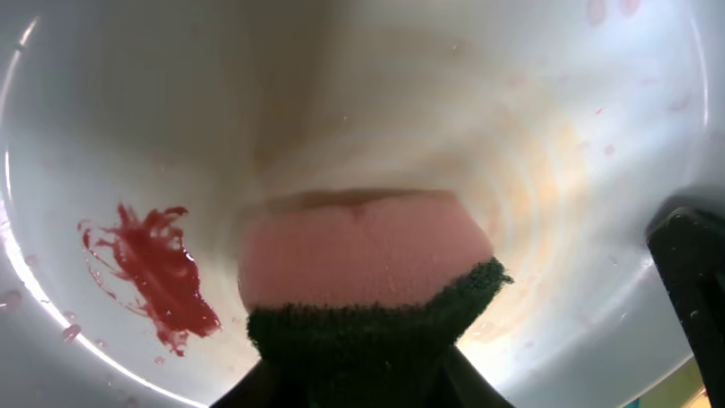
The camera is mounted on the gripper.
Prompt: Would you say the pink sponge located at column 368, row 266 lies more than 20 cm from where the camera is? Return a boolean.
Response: false

